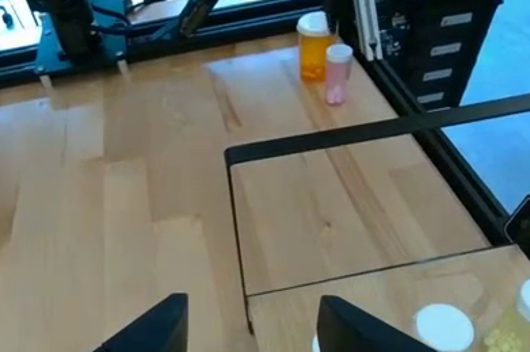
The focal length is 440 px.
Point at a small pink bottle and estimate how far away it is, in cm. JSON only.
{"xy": [339, 53], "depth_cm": 46.5}
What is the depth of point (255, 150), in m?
0.202
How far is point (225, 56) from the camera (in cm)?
60.5
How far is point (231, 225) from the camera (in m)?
0.414
